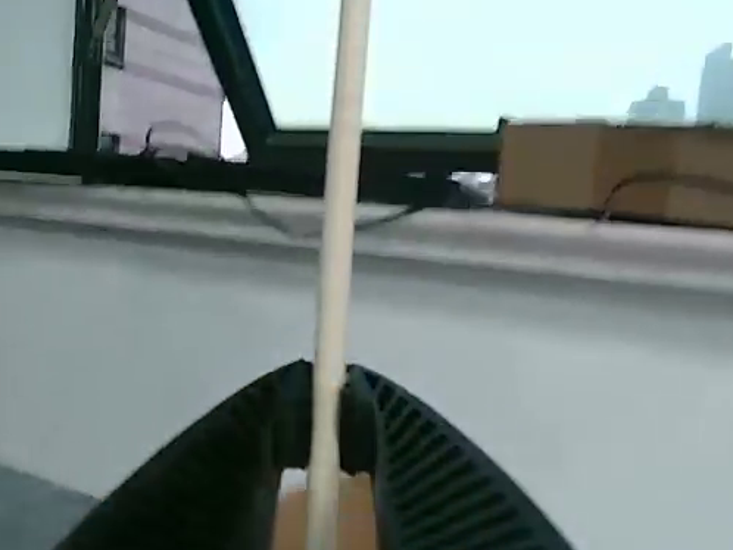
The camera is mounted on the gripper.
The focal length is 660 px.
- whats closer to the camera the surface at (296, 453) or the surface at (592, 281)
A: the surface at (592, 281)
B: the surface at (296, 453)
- B: the surface at (296, 453)
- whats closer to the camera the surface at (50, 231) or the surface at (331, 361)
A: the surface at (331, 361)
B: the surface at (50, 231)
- A: the surface at (331, 361)
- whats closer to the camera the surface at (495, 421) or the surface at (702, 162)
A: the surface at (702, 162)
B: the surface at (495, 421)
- A: the surface at (702, 162)
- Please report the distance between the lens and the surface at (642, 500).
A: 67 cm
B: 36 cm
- B: 36 cm
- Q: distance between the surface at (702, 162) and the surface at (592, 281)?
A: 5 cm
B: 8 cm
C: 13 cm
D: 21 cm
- B: 8 cm
